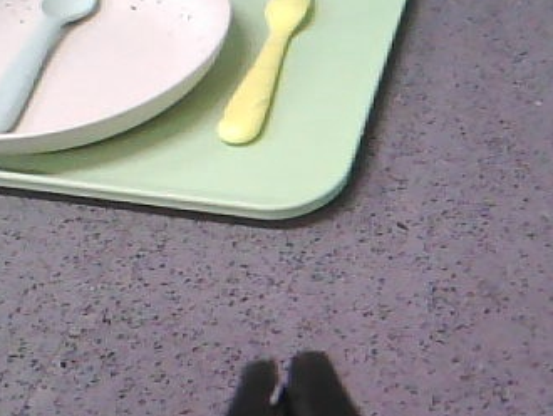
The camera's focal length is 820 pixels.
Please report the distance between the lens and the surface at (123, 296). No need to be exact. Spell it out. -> thirty-five centimetres
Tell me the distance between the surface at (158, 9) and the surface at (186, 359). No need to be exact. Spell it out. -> twenty-seven centimetres
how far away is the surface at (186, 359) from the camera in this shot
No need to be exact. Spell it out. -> thirty-two centimetres
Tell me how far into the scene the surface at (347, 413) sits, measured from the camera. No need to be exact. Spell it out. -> ten centimetres
